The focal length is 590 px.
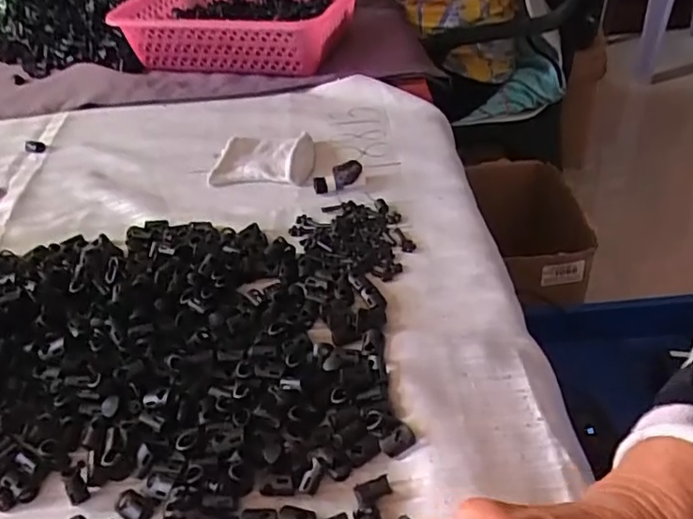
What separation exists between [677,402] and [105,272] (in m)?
0.381

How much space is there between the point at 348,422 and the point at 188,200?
288 millimetres

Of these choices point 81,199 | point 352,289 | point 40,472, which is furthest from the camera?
point 81,199

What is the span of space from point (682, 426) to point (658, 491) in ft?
0.104

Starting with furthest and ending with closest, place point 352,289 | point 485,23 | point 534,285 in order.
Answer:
1. point 534,285
2. point 485,23
3. point 352,289

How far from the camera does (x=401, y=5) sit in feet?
2.293

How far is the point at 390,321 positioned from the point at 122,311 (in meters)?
0.188

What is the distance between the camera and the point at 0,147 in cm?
64.9

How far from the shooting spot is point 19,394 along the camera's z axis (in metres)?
0.382

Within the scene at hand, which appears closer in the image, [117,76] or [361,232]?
[361,232]

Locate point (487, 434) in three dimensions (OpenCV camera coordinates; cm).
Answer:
(8.2, 10.2, 34.3)

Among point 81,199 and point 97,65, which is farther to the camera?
point 97,65

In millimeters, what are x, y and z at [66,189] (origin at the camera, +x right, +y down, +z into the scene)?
(-271, -68, 570)

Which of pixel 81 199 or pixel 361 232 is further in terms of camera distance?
pixel 81 199

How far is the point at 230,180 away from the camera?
0.554 m

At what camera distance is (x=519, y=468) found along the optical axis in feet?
1.072

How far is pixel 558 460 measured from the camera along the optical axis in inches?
12.88

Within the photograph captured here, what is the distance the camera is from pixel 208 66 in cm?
71.3

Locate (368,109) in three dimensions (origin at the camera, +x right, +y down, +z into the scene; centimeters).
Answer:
(2.2, -15.4, 59.9)

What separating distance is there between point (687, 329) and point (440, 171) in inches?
15.22

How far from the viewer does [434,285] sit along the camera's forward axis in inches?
16.84

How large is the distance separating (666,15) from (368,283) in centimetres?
113.1

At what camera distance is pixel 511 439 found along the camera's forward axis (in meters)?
0.340
